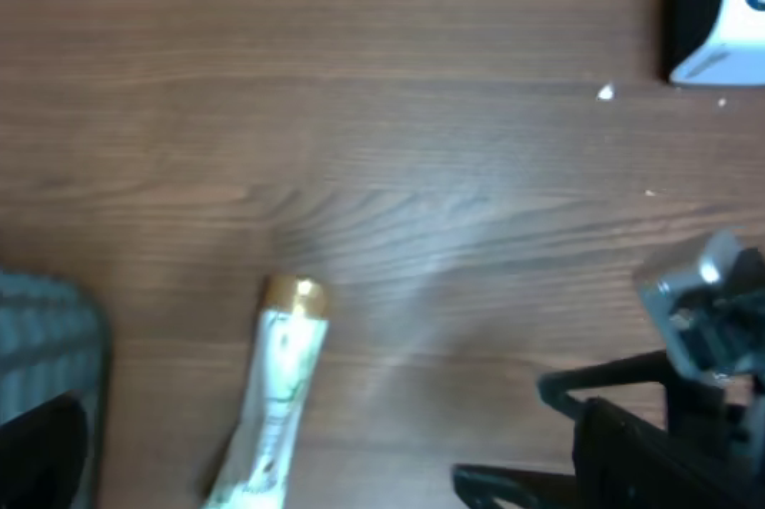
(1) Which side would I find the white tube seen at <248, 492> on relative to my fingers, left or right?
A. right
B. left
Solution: B
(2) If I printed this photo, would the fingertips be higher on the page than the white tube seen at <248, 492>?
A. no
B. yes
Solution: B
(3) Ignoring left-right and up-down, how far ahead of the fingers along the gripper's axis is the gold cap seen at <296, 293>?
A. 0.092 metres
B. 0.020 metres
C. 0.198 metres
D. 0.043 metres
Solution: C
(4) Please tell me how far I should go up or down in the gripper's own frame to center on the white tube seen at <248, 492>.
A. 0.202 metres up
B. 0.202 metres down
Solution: B
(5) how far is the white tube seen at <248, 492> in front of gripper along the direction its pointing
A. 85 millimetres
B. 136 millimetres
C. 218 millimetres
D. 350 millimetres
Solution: B
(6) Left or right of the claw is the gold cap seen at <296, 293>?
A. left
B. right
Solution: A
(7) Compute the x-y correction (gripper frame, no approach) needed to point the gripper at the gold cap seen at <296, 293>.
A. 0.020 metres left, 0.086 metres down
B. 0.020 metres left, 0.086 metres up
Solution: A
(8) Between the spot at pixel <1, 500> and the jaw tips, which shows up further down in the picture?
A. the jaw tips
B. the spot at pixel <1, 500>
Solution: B
